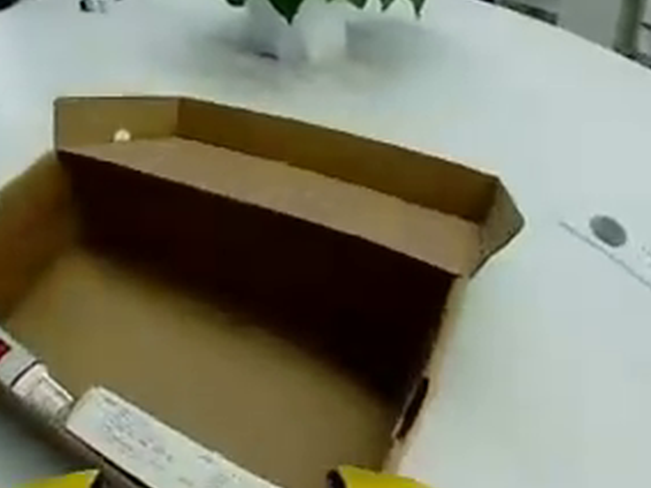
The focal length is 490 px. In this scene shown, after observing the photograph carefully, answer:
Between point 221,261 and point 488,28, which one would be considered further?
point 488,28

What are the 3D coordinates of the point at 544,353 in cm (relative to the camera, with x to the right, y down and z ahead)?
(15.1, 7.0, 29.9)

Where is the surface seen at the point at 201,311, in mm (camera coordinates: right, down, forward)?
(-82, 46, 315)

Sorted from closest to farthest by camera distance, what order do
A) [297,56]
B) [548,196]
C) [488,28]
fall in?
[548,196] → [297,56] → [488,28]

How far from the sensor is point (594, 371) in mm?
288

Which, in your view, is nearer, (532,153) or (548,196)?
(548,196)

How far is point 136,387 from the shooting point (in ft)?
0.882

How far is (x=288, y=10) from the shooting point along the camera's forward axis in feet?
1.580

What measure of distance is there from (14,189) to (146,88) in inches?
13.71

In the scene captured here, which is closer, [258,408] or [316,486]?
[316,486]

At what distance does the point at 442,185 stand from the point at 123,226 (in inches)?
9.49

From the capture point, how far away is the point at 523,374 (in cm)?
28.8

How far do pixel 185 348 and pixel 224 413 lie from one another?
2.14 inches

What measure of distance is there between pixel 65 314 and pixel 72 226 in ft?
0.240

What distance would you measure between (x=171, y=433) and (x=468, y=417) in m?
0.172

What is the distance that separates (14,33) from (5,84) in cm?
40.9

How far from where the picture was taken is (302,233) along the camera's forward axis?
0.256 meters

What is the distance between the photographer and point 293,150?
0.408 meters

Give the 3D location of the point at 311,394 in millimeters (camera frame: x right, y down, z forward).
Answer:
(-6, 87, 273)

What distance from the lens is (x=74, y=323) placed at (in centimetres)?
30.2

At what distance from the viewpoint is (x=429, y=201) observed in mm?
370

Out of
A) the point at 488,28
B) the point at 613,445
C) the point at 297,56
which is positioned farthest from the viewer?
the point at 488,28

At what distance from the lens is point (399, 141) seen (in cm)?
48.2
